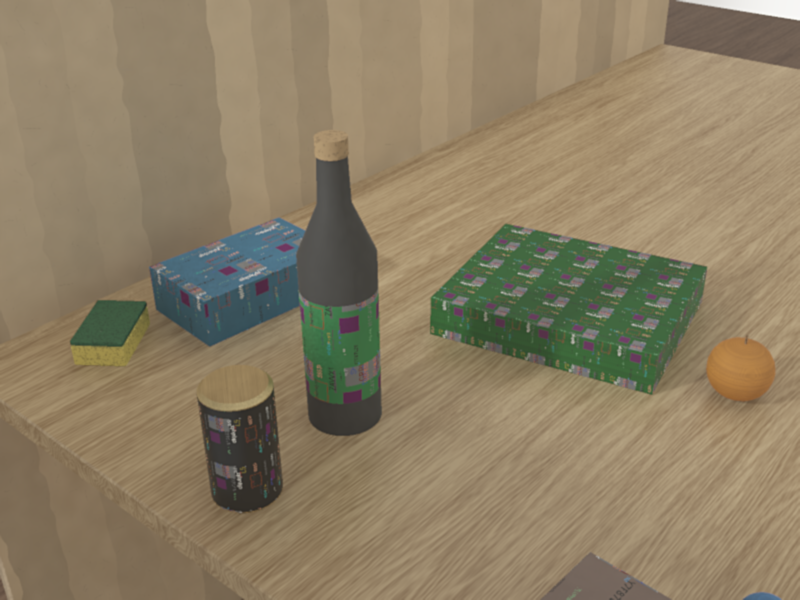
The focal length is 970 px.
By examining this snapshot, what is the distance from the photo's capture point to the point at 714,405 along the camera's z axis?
1001 mm

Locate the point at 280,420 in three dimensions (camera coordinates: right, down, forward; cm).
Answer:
(-12.2, 12.3, 98.9)

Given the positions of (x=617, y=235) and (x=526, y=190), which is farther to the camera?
(x=526, y=190)

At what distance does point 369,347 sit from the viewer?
0.927 m

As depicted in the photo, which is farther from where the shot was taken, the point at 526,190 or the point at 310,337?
the point at 526,190

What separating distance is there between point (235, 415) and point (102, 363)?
0.328m

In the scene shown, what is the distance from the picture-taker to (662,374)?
1.045m

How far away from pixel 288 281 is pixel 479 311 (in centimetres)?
23.8

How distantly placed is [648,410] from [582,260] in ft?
0.794

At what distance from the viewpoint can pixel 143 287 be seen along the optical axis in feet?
4.042

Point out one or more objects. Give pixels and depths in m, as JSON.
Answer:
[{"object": "box", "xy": [231, 282], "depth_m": 1.115}]

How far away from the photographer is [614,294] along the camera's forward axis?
1.100m

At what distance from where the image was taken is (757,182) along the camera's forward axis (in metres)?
1.493

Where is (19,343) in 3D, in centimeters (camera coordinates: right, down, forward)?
(-44.1, 5.0, 112.1)

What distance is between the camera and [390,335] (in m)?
1.126

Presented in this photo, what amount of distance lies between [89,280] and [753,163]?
103.8 centimetres

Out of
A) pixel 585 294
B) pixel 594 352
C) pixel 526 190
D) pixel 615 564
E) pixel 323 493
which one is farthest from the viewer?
pixel 526 190

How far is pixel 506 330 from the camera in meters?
1.071
